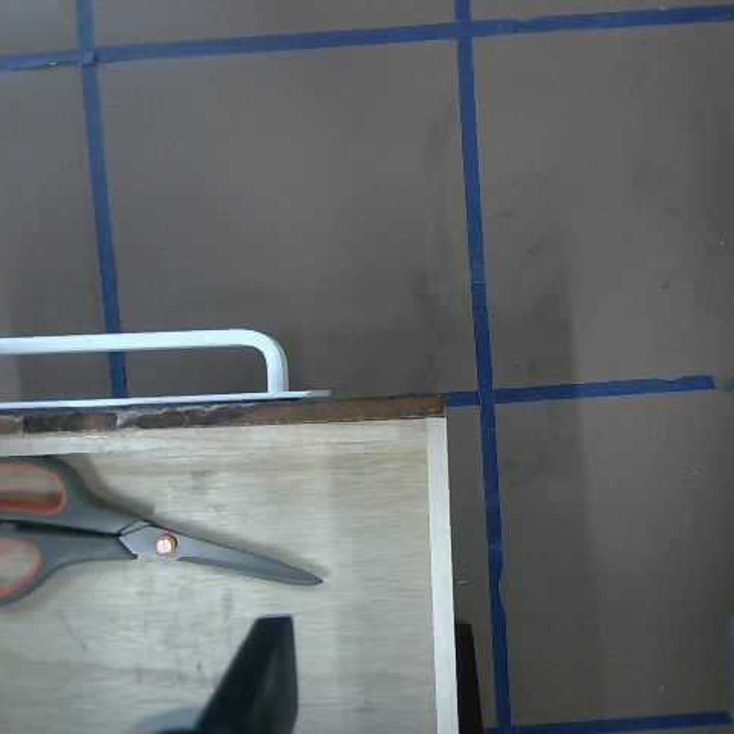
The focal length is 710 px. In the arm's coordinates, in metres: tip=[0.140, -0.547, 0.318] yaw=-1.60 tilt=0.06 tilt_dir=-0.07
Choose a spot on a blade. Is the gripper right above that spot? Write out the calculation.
Blade: pixel (146, 539)
Going straight down, the gripper lands at: (471, 438)
Error right in the image ≈ -0.170 m
Error up in the image ≈ -0.033 m
Image right, in the arm's axes = (cos(yaw), sin(yaw)) = (cos(-1.60), sin(-1.60)) = (-0.029, -1.000)
Image up, in the arm's axes = (-sin(yaw), cos(yaw)) = (1.000, -0.029)
Move = error right × image right + error up × image up = -0.170 × (-0.029, -1.000) + (-0.033) × (1.000, -0.029) = (-0.028, 0.171) m
Goal = tip + move = (0.140, -0.547) + (-0.028, 0.171) = (0.112, -0.376) m
Length of the move = √((-0.028)² + 0.171²) = 0.173 m
Lined up (within 0.02 m)? 0.173 ≥ 0.02, so no
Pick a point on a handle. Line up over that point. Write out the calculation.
Handle: pixel (6, 558)
Going straight down, the gripper lands at: (471, 438)
Error right in the image ≈ -0.243 m
Error up in the image ≈ -0.043 m
Image right, in the arm's axes = (cos(yaw), sin(yaw)) = (cos(-1.60), sin(-1.60)) = (-0.029, -1.000)
Image up, in the arm's axes = (-sin(yaw), cos(yaw)) = (1.000, -0.029)
Move = error right × image right + error up × image up = -0.243 × (-0.029, -1.000) + (-0.043) × (1.000, -0.029) = (-0.036, 0.244) m
Goal = tip + move = (0.140, -0.547) + (-0.036, 0.244) = (0.104, -0.303) m
Length of the move = √((-0.036)² + 0.244²) = 0.247 m
Lined up before moving (within 0.02 m)? 0.247 ≥ 0.02, so no
